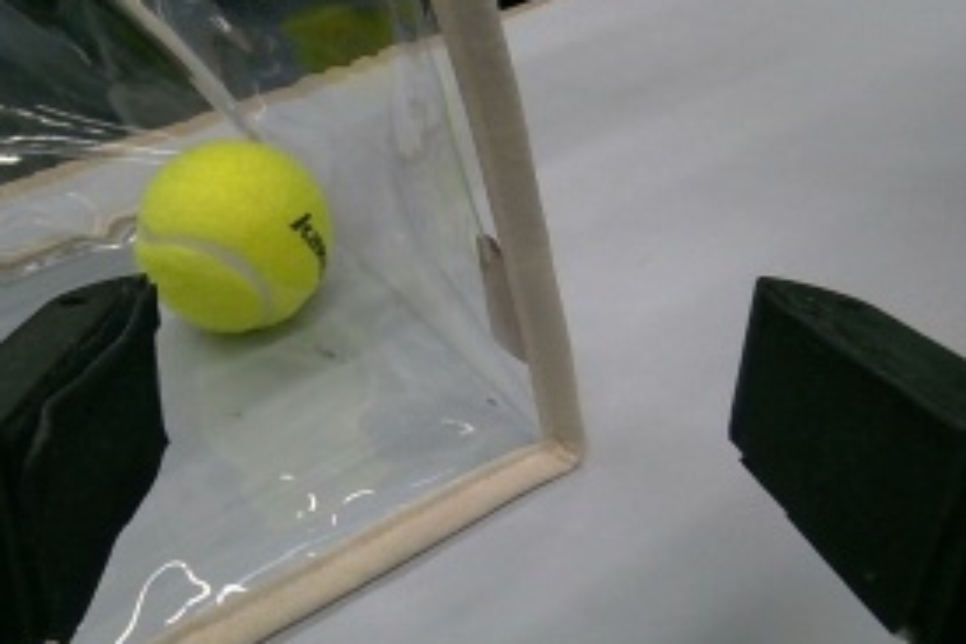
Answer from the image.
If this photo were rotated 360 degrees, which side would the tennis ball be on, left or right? left
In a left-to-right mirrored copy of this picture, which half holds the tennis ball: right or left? right
